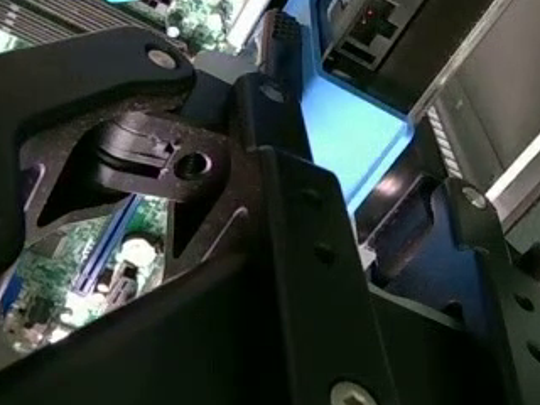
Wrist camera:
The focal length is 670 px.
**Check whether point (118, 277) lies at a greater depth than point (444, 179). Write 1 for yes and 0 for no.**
1

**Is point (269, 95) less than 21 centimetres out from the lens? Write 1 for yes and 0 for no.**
1

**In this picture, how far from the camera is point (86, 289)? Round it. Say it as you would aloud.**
forty centimetres

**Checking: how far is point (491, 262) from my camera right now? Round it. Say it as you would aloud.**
ten centimetres

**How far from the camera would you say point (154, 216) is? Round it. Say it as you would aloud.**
thirty-seven centimetres

